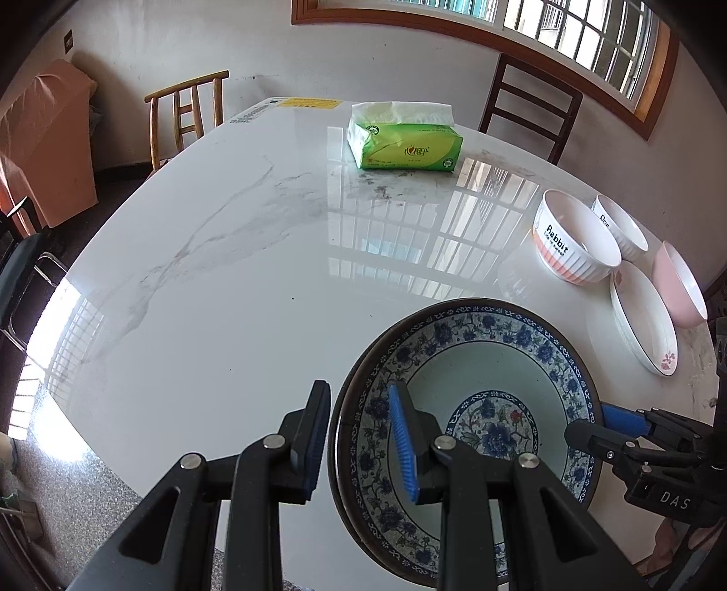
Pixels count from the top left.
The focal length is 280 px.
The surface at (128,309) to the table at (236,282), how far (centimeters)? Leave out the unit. 11.9
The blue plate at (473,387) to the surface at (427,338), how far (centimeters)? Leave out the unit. 4.9
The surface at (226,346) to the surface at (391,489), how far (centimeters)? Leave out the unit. 15.0
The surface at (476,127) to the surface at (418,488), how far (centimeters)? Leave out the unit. 120.5
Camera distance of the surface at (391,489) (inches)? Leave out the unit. 5.3
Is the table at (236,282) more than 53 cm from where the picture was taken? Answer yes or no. no
